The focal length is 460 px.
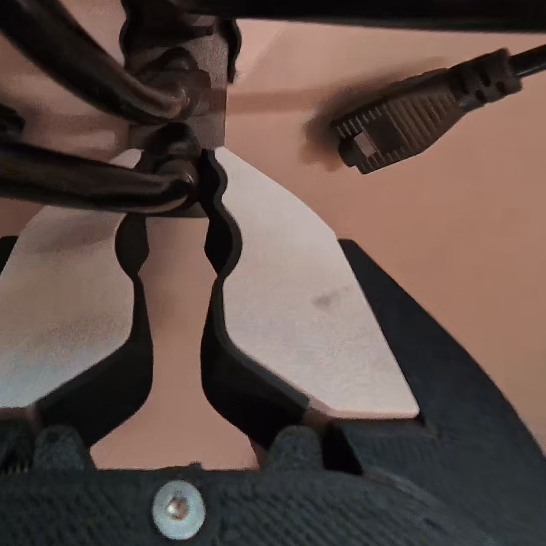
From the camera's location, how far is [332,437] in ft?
0.232

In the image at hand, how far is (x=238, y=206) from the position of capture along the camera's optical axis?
103 millimetres

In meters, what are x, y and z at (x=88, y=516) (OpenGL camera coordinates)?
(-0.020, -0.025, -0.052)

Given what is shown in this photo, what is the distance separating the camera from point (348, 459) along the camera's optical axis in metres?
0.069

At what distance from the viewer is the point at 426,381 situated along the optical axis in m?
0.077

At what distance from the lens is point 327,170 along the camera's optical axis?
22.3 cm

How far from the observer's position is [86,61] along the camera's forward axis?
0.056 meters

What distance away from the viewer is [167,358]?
25.1 centimetres

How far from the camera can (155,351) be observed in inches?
9.75

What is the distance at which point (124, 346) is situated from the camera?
7.2 cm

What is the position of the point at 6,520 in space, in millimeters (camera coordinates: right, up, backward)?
(-29, -26, -50)

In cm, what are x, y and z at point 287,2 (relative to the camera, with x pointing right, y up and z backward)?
(0.2, 4.3, -6.9)
